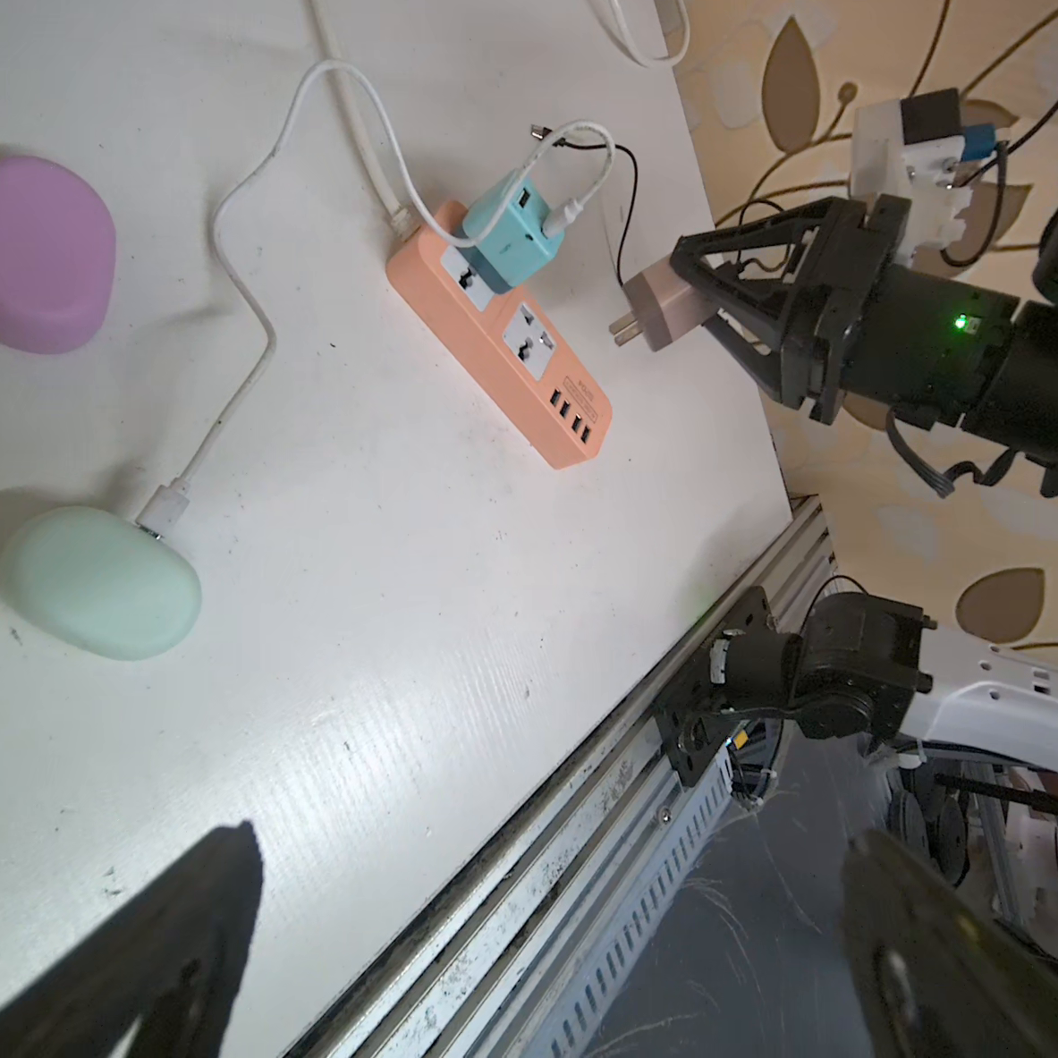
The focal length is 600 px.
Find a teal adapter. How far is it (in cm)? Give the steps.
Pixel: (512, 250)
Opposite edges: (470, 264), (547, 203)
Apparent size = √((547 - 470)² + (264 - 203)²) = 98 px
Actual size ≈ 5.0 cm
Depth = focal length × actual size / apparent size = 600 × 5.0 / 98 = 30.6 cm
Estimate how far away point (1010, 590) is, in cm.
63.2
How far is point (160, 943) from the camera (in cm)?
7.3
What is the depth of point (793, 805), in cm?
56.9
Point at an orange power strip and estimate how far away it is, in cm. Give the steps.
Pixel: (501, 336)
Opposite edges: (413, 235), (599, 447)
Apparent size = √((599 - 413)² + (447 - 235)²) = 282 px
Actual size ≈ 15.8 cm
Depth = focal length × actual size / apparent size = 600 × 15.8 / 282 = 33.6 cm
